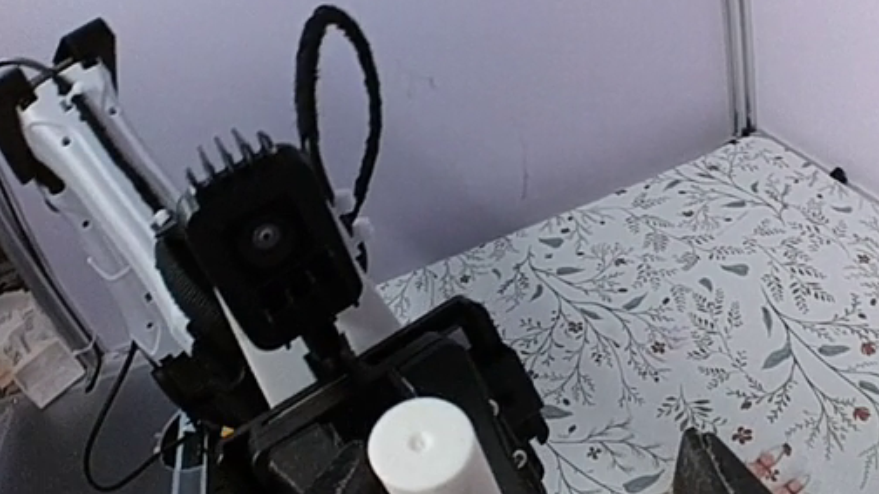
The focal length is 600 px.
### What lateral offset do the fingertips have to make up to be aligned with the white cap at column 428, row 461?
Left: 13 mm.

